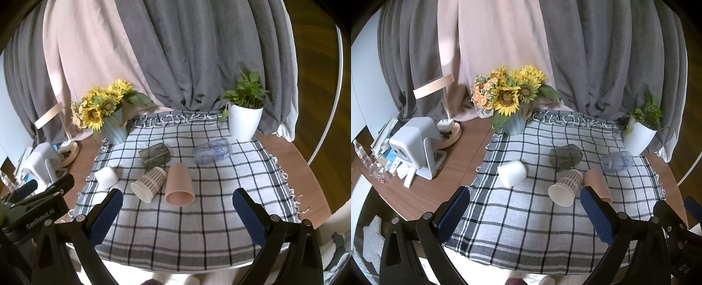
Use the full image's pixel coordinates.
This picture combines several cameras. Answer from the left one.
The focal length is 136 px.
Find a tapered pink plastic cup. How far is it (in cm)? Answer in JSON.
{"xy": [179, 186], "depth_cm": 31.3}
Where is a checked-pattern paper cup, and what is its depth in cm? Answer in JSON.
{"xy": [149, 183], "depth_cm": 34.0}
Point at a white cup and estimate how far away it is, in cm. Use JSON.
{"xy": [106, 177], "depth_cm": 38.0}
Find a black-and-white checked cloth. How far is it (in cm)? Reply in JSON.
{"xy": [197, 230], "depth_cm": 28.6}
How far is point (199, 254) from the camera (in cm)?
23.8
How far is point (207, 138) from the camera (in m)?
0.543
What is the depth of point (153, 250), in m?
0.255
